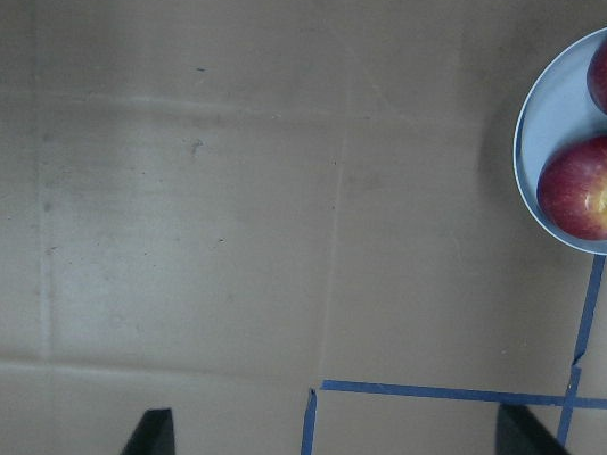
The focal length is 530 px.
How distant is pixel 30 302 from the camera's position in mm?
462

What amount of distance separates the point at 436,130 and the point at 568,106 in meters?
0.106

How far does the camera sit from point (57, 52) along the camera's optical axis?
420 millimetres

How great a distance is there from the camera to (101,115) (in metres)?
0.431

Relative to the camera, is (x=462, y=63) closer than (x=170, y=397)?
Yes

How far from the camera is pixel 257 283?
0.463m

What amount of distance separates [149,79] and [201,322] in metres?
0.212

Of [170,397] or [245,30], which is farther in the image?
[170,397]

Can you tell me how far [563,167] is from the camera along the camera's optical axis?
39.9 centimetres

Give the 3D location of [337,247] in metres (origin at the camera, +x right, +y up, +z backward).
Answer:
(0.029, -0.017, -0.457)

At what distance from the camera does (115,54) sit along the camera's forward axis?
16.58 inches

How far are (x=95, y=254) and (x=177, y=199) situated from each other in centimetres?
8.8

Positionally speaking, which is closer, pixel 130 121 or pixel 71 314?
pixel 130 121

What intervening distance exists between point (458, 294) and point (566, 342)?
0.364 ft

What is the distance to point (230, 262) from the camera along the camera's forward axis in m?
0.458

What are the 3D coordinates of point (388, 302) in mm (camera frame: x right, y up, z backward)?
(75, -66, -468)

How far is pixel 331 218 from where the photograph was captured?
452 millimetres

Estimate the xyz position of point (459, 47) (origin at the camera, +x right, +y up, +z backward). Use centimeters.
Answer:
(12.4, 14.4, -42.5)

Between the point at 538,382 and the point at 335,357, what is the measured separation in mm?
188

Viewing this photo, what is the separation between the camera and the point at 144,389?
1.580ft

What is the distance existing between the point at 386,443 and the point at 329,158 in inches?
10.71
